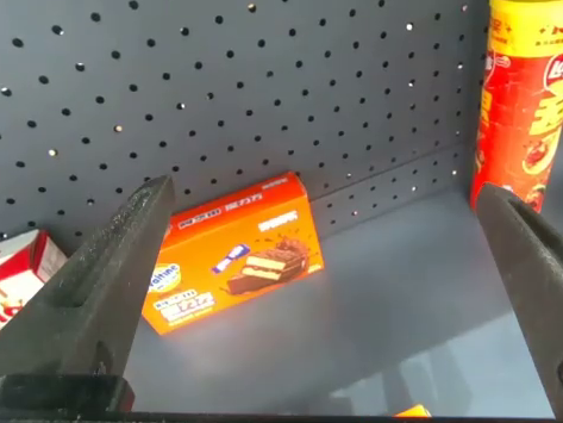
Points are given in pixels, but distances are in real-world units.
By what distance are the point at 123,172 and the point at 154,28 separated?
113mm

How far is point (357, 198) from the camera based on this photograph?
0.404 metres

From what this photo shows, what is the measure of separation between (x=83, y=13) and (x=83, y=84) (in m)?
0.045

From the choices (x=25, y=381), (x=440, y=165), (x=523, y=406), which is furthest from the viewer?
(x=440, y=165)

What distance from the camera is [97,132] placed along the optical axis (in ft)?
0.948

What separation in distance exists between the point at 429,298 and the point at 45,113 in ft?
1.096

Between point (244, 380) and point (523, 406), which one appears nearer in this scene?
point (523, 406)

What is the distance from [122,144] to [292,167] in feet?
0.475

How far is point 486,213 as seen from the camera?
11.9 cm

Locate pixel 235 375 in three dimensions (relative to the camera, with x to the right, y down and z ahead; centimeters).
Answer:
(-3.9, 13.9, 32.7)

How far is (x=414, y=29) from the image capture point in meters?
0.314

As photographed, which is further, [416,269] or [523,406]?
[416,269]

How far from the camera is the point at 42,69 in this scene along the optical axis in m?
0.254

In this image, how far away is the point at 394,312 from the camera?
0.338 metres

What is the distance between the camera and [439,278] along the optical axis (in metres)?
0.352

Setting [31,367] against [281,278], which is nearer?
[31,367]

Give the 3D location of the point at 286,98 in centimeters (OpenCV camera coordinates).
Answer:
(0.4, -9.2, 31.8)

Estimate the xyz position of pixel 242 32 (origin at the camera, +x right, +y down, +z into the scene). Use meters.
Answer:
(-0.028, -0.127, 0.278)

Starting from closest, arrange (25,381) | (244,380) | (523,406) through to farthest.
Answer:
(25,381), (523,406), (244,380)

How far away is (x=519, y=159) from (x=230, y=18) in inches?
10.27

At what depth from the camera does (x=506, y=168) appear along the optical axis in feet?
1.100

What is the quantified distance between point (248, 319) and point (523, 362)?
228 mm

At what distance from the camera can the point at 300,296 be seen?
0.374m
